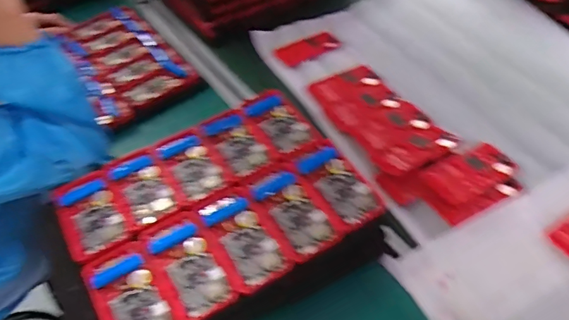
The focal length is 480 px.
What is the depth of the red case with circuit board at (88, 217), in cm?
55.0
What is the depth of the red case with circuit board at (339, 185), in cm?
55.7
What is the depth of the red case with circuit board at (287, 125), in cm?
62.4
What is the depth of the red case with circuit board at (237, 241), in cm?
52.4
